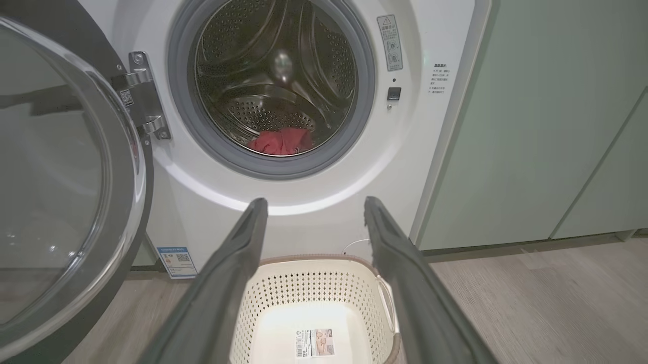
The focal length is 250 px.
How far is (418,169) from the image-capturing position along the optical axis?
1.622ft

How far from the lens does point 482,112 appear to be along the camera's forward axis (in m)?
0.446

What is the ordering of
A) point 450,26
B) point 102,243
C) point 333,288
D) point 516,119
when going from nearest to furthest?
point 102,243 < point 450,26 < point 516,119 < point 333,288

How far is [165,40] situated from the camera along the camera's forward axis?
350 millimetres

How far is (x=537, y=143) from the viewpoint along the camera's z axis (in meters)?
0.501

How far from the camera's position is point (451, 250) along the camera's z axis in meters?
0.693

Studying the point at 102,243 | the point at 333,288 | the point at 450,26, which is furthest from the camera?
the point at 333,288

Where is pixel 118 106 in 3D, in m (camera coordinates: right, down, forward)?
(-0.210, -0.070, 0.250)

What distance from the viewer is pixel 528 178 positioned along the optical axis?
551 mm

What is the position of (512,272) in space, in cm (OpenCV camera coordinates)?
(54.5, 28.2, 69.1)

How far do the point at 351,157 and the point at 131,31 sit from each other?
1.299 feet

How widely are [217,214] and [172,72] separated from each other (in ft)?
0.916

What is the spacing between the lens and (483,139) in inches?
18.84

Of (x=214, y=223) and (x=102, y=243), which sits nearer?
(x=102, y=243)

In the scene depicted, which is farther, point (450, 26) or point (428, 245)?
point (428, 245)

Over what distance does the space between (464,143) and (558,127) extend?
8.06 inches

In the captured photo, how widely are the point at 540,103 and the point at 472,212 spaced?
269mm

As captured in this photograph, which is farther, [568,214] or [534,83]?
[568,214]

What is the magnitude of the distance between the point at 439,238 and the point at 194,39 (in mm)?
661

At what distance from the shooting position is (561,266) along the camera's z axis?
70.5 centimetres

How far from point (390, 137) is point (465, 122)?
0.139 m

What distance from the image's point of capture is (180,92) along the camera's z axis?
0.392 metres

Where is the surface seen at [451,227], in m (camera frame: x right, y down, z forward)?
(0.320, 0.131, 0.609)
